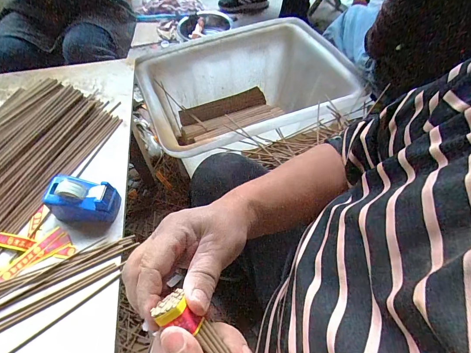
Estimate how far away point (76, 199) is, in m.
0.422
